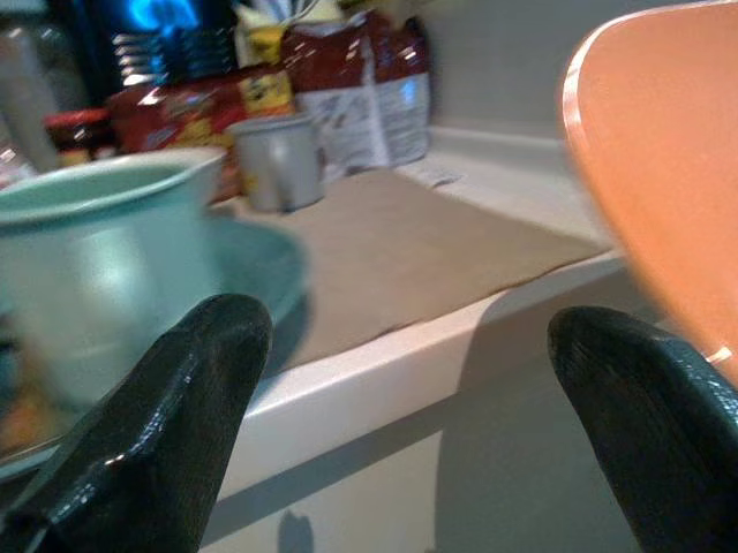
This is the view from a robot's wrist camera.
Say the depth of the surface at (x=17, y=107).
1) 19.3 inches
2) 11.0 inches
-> 1
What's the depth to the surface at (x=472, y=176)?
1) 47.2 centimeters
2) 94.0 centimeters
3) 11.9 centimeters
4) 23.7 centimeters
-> 1
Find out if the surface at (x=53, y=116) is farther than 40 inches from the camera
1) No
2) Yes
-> 1
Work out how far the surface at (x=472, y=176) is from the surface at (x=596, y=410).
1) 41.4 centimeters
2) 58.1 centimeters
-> 1
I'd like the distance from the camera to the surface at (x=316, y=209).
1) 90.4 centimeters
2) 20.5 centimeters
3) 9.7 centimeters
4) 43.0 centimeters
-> 4
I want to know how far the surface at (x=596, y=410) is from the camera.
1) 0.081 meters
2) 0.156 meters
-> 1
